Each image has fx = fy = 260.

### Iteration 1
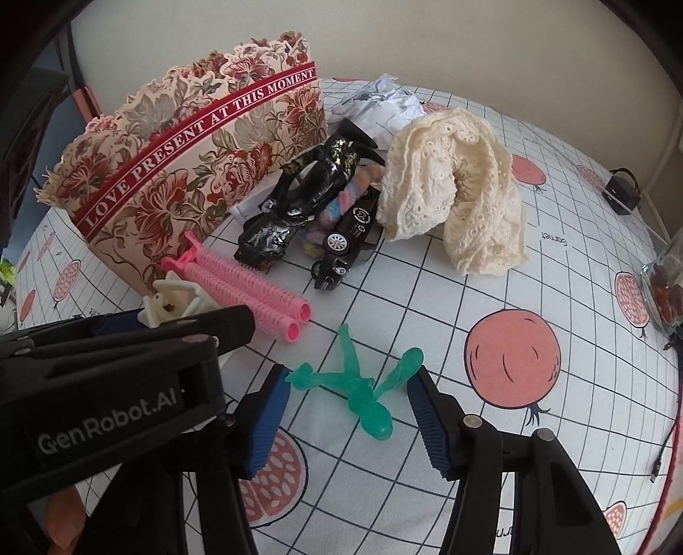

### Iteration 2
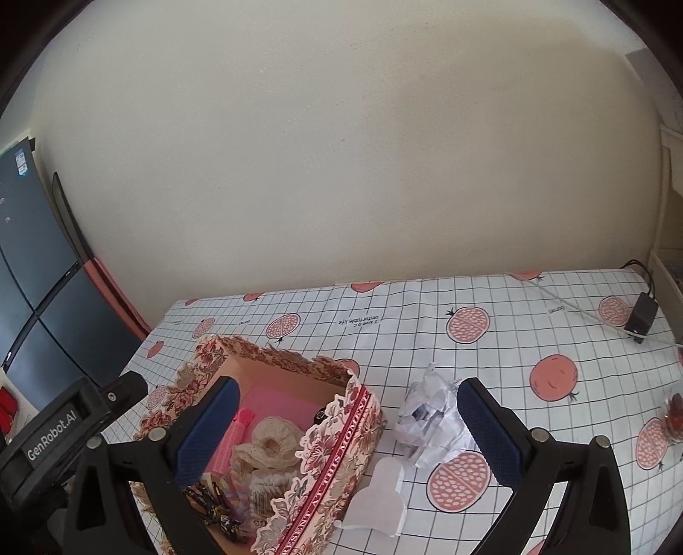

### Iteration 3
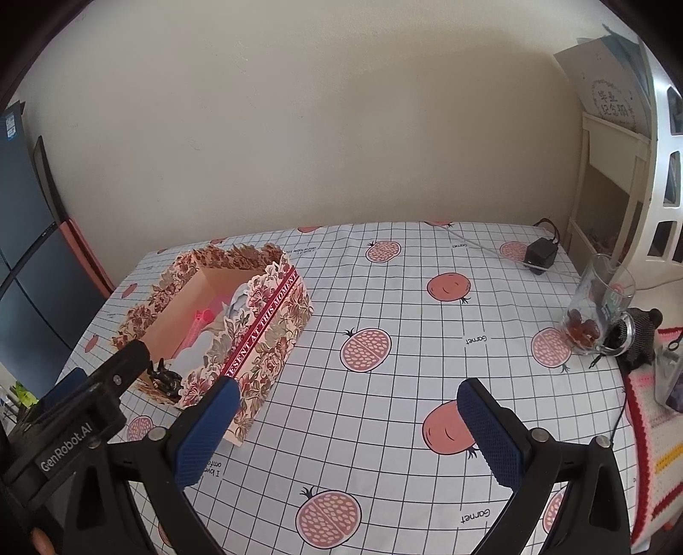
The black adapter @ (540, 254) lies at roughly three hundred forty-one millimetres from the camera.
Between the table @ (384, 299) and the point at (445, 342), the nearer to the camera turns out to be the point at (445, 342).
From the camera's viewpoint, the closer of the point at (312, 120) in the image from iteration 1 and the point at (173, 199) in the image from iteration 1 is the point at (173, 199) in the image from iteration 1.
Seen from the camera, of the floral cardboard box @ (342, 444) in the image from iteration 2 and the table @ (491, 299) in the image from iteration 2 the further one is the table.
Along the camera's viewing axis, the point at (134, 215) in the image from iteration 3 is seven hundred fifty-five millimetres out.
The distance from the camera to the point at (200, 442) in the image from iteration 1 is sixty-one millimetres.
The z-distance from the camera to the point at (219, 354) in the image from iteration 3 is two hundred thirty-three millimetres.
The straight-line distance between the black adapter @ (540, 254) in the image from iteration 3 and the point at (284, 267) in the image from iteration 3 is three hundred ninety-nine millimetres.
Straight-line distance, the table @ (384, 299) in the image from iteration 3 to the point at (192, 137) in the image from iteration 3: six hundred fifty-nine millimetres.
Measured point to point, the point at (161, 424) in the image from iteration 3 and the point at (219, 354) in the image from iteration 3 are two hundred twelve millimetres apart.
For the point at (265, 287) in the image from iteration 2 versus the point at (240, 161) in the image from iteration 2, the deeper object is the point at (265, 287) in the image from iteration 2.
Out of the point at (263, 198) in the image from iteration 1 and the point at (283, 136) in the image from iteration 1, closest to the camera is the point at (263, 198) in the image from iteration 1.
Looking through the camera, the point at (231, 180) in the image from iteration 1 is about one hundred sixty-nine millimetres away.
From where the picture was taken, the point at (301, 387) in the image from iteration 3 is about three hundred eleven millimetres away.
